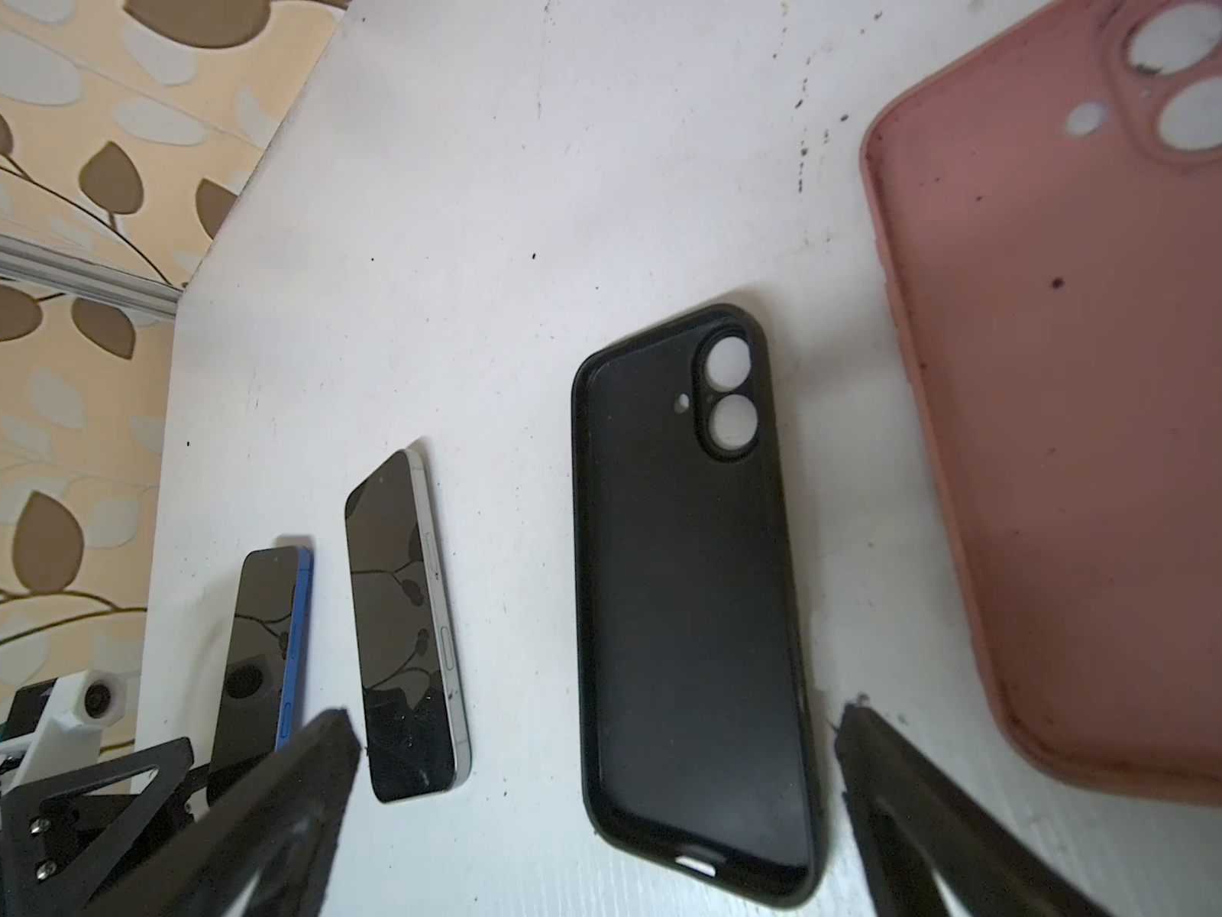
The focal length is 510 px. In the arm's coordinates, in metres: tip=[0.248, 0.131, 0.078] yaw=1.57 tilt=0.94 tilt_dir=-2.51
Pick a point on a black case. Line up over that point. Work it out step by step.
Black case: at (696, 720)
Where the gripper would land: (739, 685)
Error right in the picture ≈ -0.015 m
Error up in the picture ≈ -0.011 m
Picture right, in the arm's axes = (cos(yaw), sin(yaw)) = (cos(1.57), sin(1.57)) = (0.001, 1.000)
Picture up, in the arm's axes = (-sin(yaw), cos(yaw)) = (-1.000, 0.001)
Move = error right × picture right + error up × picture up = -0.015 × (0.001, 1.000) + (-0.011) × (-1.000, 0.001) = (0.011, -0.015) m
Goal = tip + move = (0.248, 0.131) + (0.011, -0.015) = (0.259, 0.116) m
Length of the move = √(0.011² + (-0.015)²) = 0.019 m
Lined up before moving (within 0.02 m)? 0.019 < 0.02, so yes
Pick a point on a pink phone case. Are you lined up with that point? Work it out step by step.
Pink phone case: at (1098, 265)
Where the gripper would land: (739, 685)
Error right in the picture ≈ 0.089 m
Error up in the picture ≈ 0.086 m
Picture right, in the arm's axes = (cos(yaw), sin(yaw)) = (cos(1.57), sin(1.57)) = (0.001, 1.000)
Picture up, in the arm's axes = (-sin(yaw), cos(yaw)) = (-1.000, 0.001)
Move = error right × picture right + error up × picture up = 0.089 × (0.001, 1.000) + 0.086 × (-1.000, 0.001) = (-0.086, 0.089) m
Goal = tip + move = (0.248, 0.131) + (-0.086, 0.089) = (0.162, 0.220) m
Length of the move = √((-0.086)² + 0.089²) = 0.124 m
Lined up (within 0.02 m)? 0.124 ≥ 0.02, so no
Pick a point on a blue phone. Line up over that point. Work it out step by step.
Blue phone: at (258, 692)
Where the gripper would land: (739, 685)
Error right in the picture ≈ -0.318 m
Error up in the picture ≈ -0.035 m
Picture right, in the arm's axes = (cos(yaw), sin(yaw)) = (cos(1.57), sin(1.57)) = (0.001, 1.000)
Picture up, in the arm's axes = (-sin(yaw), cos(yaw)) = (-1.000, 0.001)
Move = error right × picture right + error up × picture up = -0.318 × (0.001, 1.000) + (-0.035) × (-1.000, 0.001) = (0.035, -0.318) m
Goal = tip + move = (0.248, 0.131) + (0.035, -0.318) = (0.283, -0.187) m
Length of the move = √(0.035² + (-0.318)²) = 0.320 m
Lined up before moving (within 0.02 m)? 0.320 ≥ 0.02, so no
